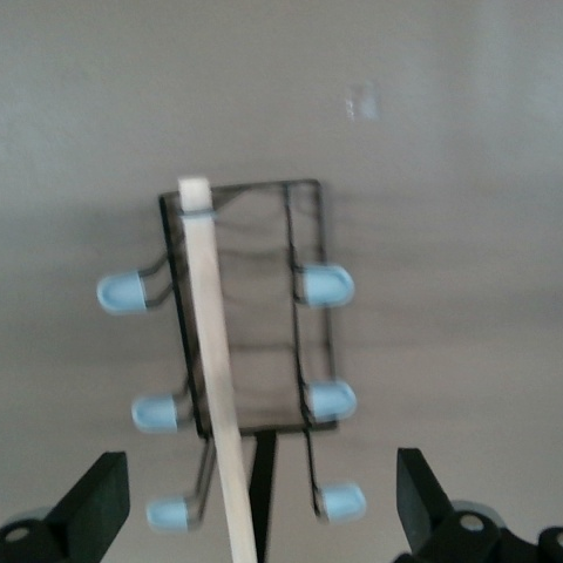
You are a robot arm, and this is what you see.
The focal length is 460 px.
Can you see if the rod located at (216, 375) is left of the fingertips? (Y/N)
Y

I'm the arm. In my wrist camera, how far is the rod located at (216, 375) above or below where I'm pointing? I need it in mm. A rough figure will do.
15 millimeters up

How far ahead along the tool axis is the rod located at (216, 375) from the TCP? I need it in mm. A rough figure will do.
55 millimeters

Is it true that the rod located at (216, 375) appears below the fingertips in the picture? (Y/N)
N

